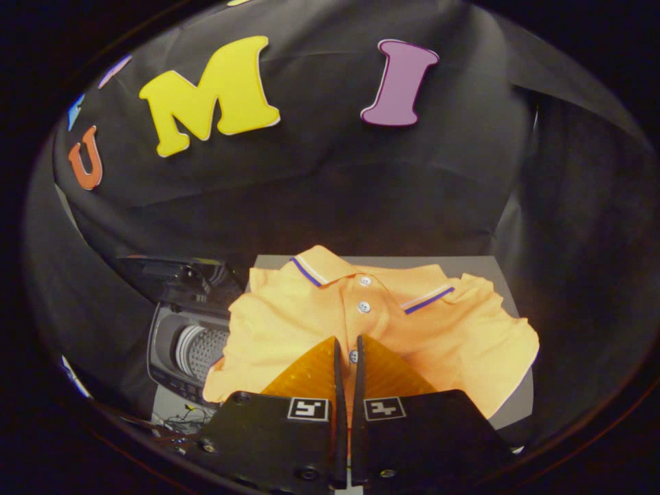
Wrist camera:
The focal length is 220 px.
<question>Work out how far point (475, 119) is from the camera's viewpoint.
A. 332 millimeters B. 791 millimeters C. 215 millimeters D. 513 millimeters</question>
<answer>A.</answer>
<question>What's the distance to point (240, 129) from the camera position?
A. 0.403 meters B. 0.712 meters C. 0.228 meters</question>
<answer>A.</answer>
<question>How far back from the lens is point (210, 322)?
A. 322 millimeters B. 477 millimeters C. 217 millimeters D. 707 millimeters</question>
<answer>B.</answer>
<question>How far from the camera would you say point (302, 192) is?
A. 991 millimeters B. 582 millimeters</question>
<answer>B.</answer>
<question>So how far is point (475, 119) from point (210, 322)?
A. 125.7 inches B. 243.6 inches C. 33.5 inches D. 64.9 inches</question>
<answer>C.</answer>
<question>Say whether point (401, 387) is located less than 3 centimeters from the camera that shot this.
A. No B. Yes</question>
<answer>A.</answer>
